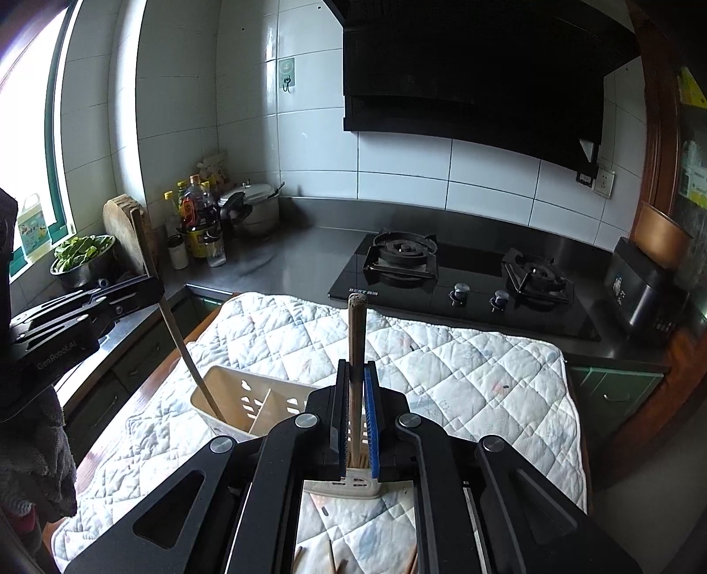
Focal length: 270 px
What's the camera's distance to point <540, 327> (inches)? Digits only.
21.8

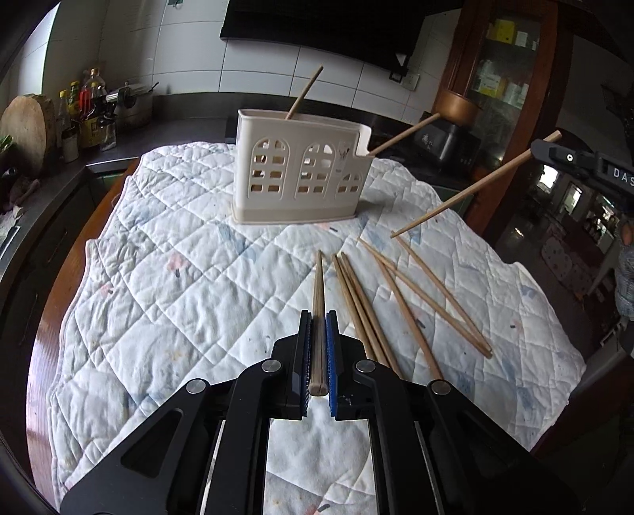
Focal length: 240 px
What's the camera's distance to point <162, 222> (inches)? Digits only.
11.3

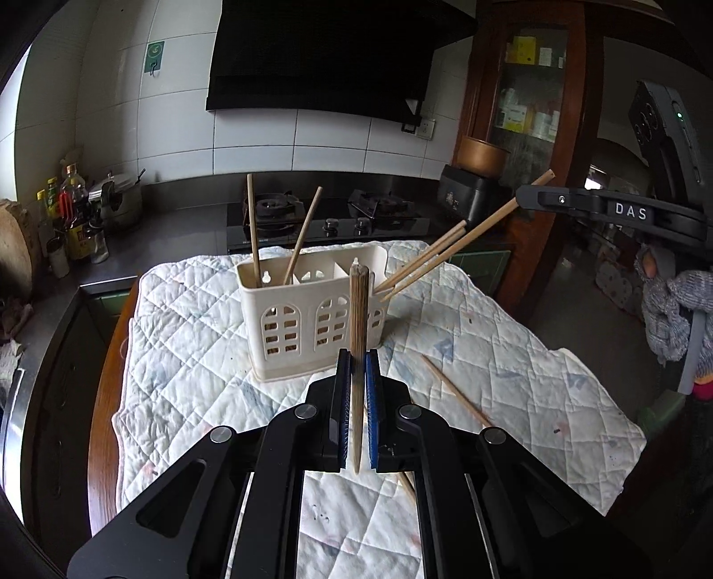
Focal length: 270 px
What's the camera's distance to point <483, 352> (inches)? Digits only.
17.0

